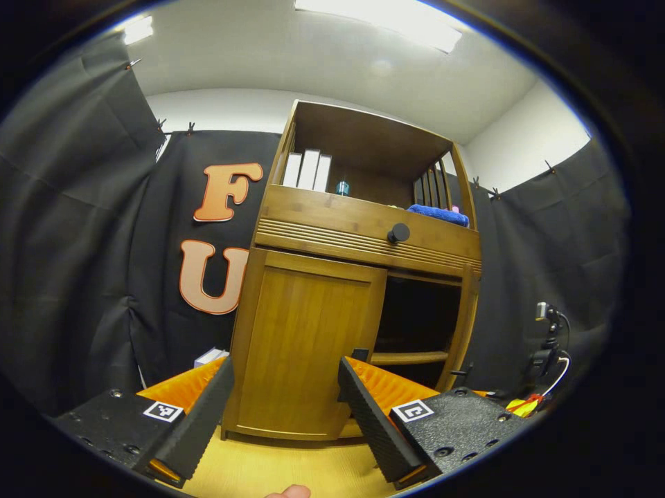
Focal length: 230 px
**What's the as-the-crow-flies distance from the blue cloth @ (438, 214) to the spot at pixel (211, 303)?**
approx. 76.1 centimetres

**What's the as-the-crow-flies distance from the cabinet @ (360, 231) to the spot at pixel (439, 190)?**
approx. 48.4 centimetres

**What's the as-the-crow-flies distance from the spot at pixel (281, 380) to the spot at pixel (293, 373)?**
approx. 3.0 centimetres

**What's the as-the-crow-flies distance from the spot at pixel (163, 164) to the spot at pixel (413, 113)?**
approx. 211.8 centimetres

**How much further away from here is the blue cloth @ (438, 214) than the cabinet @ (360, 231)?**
approx. 8.6 centimetres

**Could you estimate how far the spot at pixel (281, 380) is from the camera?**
approx. 34.4 centimetres

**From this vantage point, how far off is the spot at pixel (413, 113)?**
approx. 166.4 centimetres

